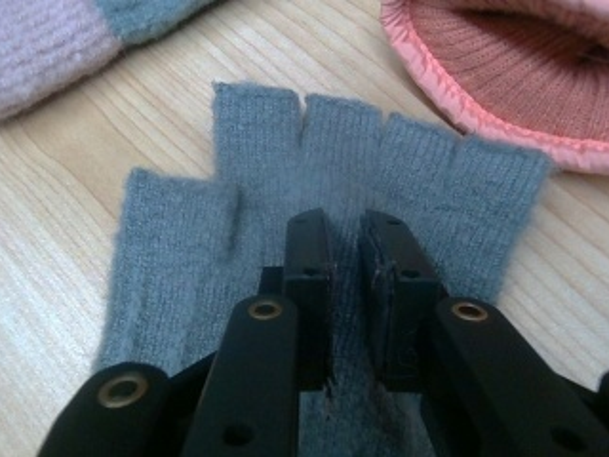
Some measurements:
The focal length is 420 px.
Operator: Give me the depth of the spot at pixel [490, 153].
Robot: 10.1 centimeters
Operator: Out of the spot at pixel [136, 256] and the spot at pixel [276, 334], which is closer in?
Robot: the spot at pixel [276, 334]
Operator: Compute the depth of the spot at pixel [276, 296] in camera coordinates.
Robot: 7.3 centimeters
